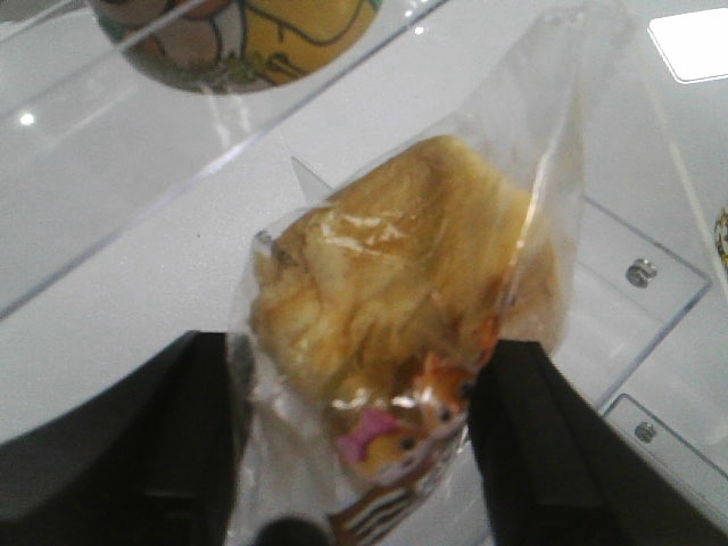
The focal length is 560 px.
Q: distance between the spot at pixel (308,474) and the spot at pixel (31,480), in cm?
4.3
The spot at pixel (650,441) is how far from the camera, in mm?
255
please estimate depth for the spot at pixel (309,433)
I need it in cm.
9.2
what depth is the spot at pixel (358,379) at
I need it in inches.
3.5
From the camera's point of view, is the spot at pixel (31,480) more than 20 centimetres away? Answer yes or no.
no
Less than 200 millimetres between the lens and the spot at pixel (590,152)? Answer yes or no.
no
